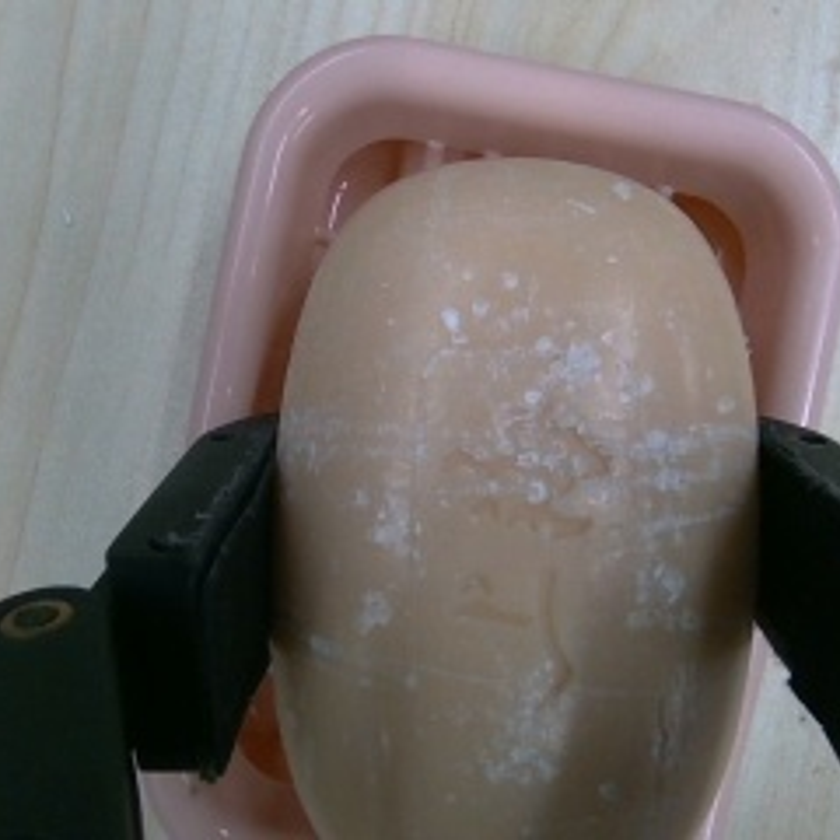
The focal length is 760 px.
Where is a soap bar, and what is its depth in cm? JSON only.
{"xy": [516, 449], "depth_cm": 7.5}
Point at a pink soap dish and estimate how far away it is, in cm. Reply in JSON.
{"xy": [397, 106], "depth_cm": 10.9}
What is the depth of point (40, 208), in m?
0.138
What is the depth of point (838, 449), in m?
0.088
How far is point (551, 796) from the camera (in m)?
0.074
